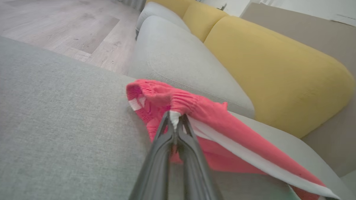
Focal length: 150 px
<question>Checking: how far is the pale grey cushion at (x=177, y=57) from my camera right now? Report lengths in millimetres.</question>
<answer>609</answer>
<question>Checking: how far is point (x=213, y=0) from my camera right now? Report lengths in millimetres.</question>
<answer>2380</answer>
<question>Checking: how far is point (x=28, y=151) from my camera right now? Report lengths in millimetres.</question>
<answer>122</answer>
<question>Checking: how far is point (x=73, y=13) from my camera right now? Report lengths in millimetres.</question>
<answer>1379</answer>
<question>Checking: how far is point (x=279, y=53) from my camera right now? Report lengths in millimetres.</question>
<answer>724</answer>
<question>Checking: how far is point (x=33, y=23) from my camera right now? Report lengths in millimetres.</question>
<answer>939</answer>
